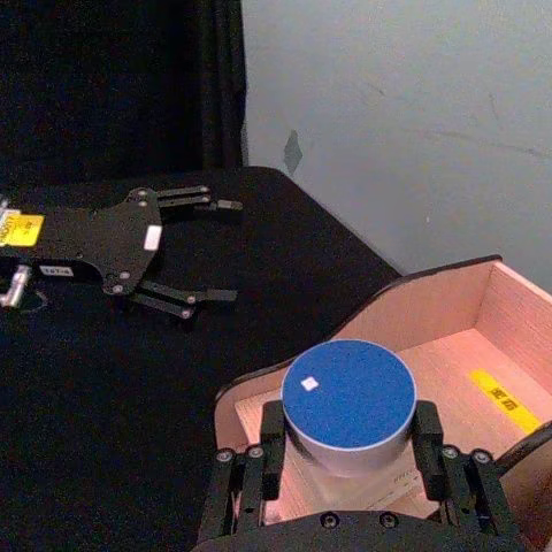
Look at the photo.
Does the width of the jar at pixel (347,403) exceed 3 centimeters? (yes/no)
yes

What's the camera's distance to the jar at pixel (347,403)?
0.151 meters

